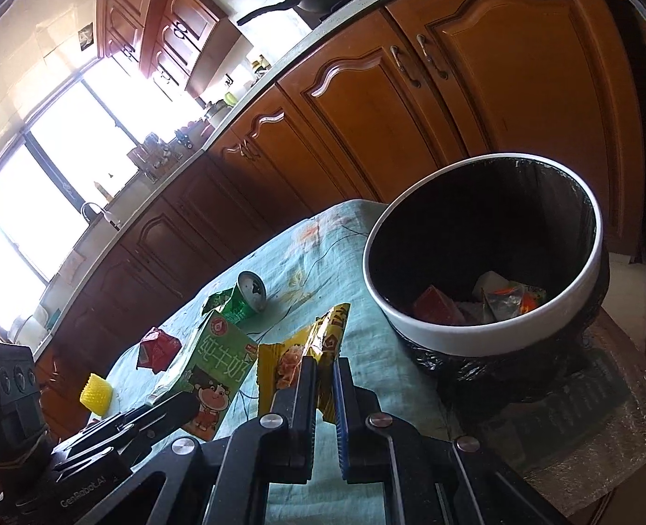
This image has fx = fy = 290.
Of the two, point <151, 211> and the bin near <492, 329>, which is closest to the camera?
The bin near <492, 329>

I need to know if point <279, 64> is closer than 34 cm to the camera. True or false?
False

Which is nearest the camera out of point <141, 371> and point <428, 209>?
Point <428, 209>

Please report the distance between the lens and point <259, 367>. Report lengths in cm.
13.5 cm

